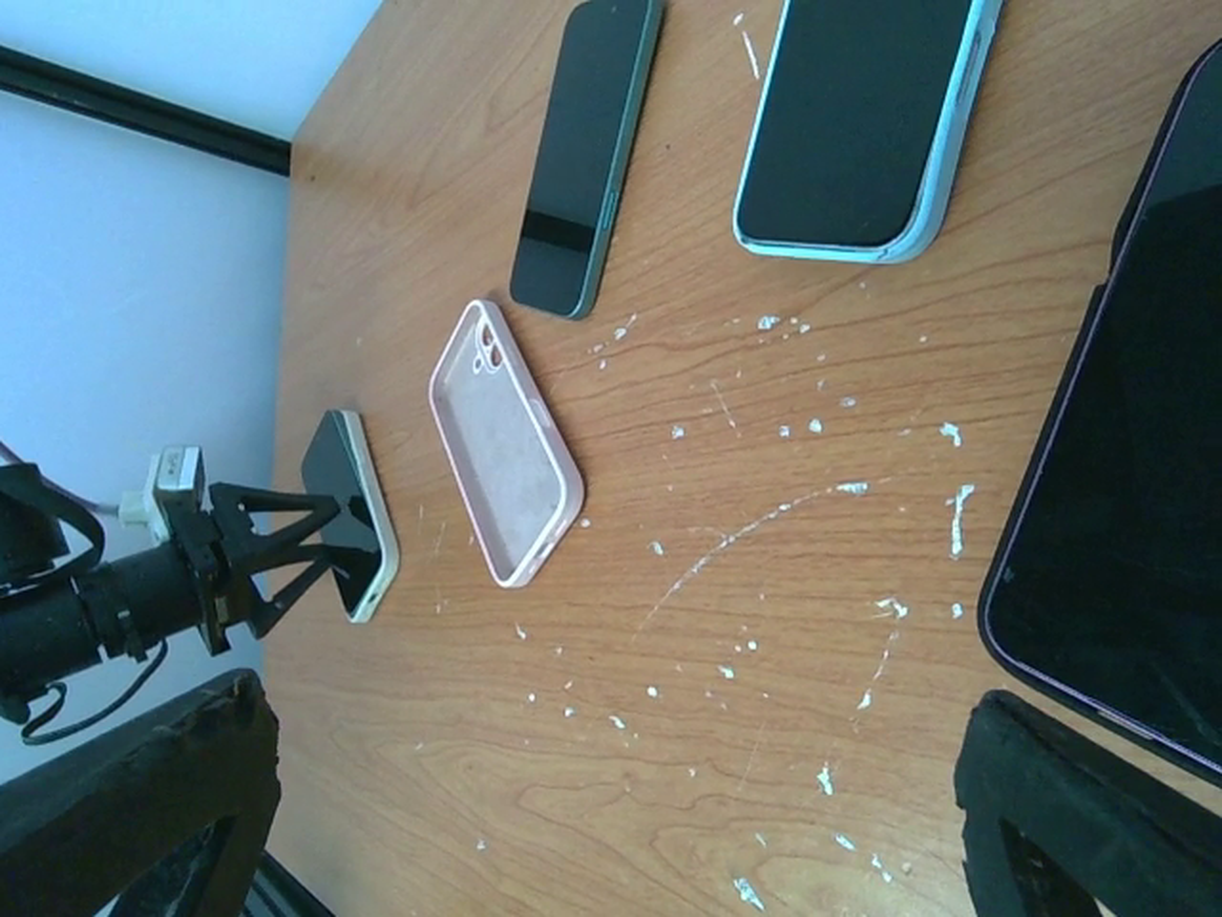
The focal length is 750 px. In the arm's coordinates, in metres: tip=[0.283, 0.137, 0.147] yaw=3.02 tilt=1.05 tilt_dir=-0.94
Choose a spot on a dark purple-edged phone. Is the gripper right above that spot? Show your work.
Dark purple-edged phone: at (1100, 600)
Spot straight below the gripper: (1039, 658)
Offset right in the image ≈ 0.015 m
Offset up in the image ≈ 0.013 m
Image right, in the arm's axes = (cos(yaw), sin(yaw)) = (cos(3.02), sin(3.02)) = (-0.993, 0.121)
Image up, in the arm's axes = (-sin(yaw), cos(yaw)) = (-0.121, -0.993)
Move = offset right × image right + offset up × image up = 0.015 × (-0.993, 0.121) + 0.013 × (-0.121, -0.993) = (-0.016, -0.011) m
Goal = tip + move = (0.283, 0.137) + (-0.016, -0.011) = (0.267, 0.126) m
Distance to move = √((-0.016)² + (-0.011)²) = 0.019 m
Lined up (within 0.02 m)? 0.019 < 0.02, so yes
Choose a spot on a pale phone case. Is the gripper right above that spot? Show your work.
Pale phone case: at (516, 469)
Spot straight below the gripper: (1039, 658)
Offset right in the image ≈ -0.240 m
Offset up in the image ≈ 0.082 m
Image right, in the arm's axes = (cos(yaw), sin(yaw)) = (cos(3.02), sin(3.02)) = (-0.993, 0.121)
Image up, in the arm's axes = (-sin(yaw), cos(yaw)) = (-0.121, -0.993)
Move = offset right × image right + offset up × image up = -0.240 × (-0.993, 0.121) + 0.082 × (-0.121, -0.993) = (0.228, -0.110) m
Goal = tip + move = (0.283, 0.137) + (0.228, -0.110) = (0.511, 0.027) m
Distance to move = √(0.228² + (-0.110)²) = 0.253 m
Lined up (within 0.02 m)? 0.253 ≥ 0.02, so no
